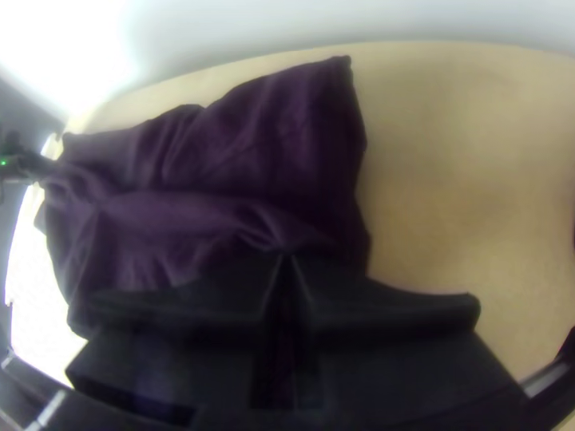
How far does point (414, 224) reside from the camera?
0.451 ft

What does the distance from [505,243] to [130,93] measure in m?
0.492

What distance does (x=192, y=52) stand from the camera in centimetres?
39.1

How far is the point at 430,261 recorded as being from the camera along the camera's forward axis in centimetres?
12.9

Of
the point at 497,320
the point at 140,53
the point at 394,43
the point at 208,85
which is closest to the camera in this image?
the point at 497,320

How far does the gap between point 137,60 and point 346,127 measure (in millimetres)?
524

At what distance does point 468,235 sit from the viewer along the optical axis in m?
0.122

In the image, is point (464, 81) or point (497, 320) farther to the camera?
point (464, 81)

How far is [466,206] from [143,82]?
2.135 ft

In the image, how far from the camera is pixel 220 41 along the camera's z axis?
35.4 cm

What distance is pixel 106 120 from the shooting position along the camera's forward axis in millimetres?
371

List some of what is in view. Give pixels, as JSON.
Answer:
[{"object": "t-shirt", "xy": [224, 175]}]

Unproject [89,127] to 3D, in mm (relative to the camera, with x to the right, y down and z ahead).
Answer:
(-393, -160, 415)

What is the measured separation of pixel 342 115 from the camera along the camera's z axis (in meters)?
0.155

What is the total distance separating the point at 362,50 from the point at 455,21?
0.146 meters

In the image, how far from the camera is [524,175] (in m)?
0.113

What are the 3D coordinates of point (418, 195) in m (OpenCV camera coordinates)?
(0.073, -0.009, 0.141)

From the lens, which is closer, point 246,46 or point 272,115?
point 272,115
